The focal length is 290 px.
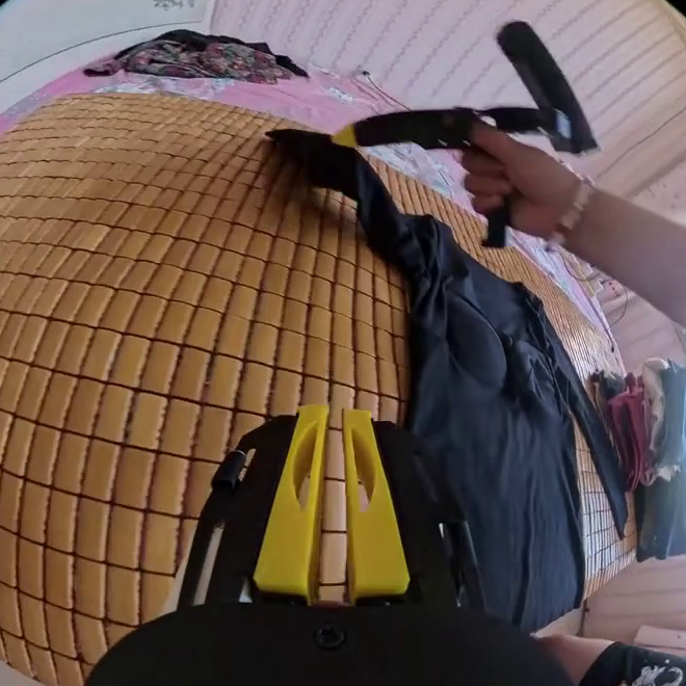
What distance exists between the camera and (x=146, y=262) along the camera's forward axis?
24.0cm

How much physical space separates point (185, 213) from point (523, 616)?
2.110 feet

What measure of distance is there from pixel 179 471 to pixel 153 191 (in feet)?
1.05

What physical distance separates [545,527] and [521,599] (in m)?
0.12

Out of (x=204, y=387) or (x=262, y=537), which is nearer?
(x=262, y=537)

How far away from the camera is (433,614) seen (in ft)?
0.13

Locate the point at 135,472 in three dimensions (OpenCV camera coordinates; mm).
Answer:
(-143, 80, 155)

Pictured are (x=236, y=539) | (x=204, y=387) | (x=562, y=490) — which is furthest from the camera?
(x=562, y=490)

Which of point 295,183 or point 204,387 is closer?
point 204,387

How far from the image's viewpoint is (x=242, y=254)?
0.970ft

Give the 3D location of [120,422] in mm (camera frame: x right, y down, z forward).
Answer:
(-159, 48, 167)

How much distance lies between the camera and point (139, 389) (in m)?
0.18

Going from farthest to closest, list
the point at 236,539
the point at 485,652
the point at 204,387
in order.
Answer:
the point at 204,387, the point at 236,539, the point at 485,652

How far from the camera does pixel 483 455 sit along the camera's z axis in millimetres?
308

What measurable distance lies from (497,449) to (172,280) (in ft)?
1.35

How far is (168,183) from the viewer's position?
1.006 ft

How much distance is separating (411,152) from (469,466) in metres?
0.91

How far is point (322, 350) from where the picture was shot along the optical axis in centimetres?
27.7

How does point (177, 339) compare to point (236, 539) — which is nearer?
point (236, 539)

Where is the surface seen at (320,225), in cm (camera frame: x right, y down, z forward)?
(-2.9, -15.7, 37.9)

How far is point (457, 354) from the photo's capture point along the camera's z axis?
14.24 inches

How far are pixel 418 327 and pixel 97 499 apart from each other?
354mm

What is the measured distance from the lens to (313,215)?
383mm
